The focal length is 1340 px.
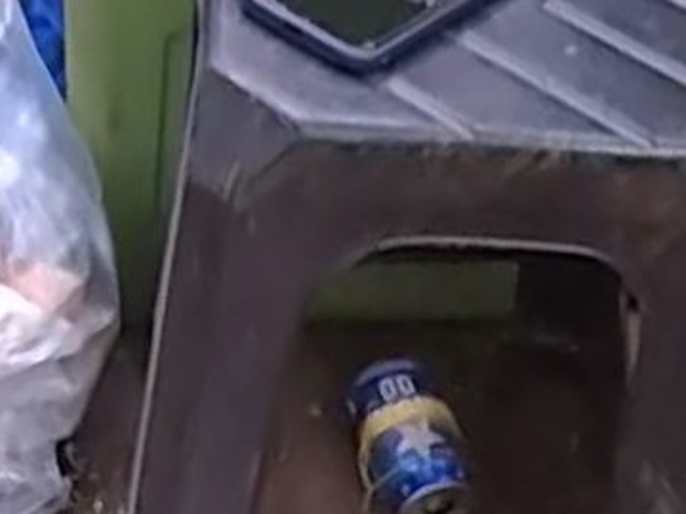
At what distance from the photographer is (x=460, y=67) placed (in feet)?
1.922

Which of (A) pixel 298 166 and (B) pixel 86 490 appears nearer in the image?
(A) pixel 298 166

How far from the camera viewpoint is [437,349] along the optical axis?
106.3 cm

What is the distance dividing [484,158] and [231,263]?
11.9 cm

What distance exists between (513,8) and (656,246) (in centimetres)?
12.9

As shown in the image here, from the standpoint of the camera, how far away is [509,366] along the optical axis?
1.058 m

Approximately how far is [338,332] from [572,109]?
0.512 meters

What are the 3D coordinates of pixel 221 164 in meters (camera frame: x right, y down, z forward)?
(-0.051, -0.039, 0.562)

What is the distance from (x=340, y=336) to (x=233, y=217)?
0.510 metres

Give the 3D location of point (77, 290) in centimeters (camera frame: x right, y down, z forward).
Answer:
(-17.4, 2.2, 86.5)

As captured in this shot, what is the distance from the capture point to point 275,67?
0.573 metres

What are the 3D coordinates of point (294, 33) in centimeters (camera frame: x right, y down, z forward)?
(-2.1, -9.8, 58.2)

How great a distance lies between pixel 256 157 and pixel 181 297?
0.268ft

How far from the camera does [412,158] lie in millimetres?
551

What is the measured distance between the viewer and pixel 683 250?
0.589 m

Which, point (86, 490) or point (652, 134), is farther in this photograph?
point (86, 490)

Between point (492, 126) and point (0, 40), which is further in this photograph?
point (0, 40)

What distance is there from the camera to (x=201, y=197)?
568 mm

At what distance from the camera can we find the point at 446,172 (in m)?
0.554

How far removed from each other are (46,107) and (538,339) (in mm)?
419

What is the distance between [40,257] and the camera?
87.9 cm
